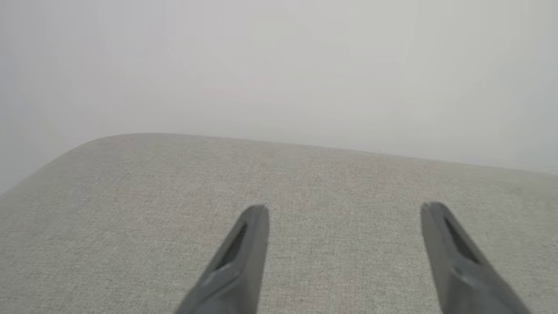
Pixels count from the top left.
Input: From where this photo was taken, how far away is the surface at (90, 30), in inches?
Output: About 26 inches
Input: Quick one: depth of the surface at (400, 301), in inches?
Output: About 11 inches
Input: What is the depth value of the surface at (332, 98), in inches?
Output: About 26 inches
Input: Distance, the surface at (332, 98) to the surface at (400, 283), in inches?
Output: About 17 inches
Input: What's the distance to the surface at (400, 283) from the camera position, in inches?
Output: About 11 inches
